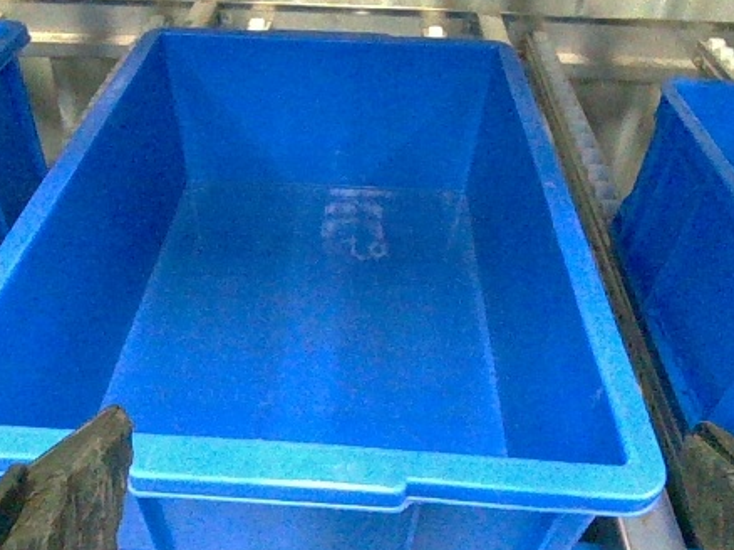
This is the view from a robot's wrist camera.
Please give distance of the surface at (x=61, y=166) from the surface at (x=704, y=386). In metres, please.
0.493 metres

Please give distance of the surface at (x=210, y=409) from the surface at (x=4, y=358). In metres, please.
0.180 metres

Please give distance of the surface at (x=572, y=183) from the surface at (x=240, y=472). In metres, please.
0.568 metres

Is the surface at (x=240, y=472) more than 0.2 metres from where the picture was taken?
yep

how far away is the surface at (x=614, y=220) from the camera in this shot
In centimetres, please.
68.3 centimetres

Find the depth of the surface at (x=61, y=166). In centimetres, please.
45.4 centimetres

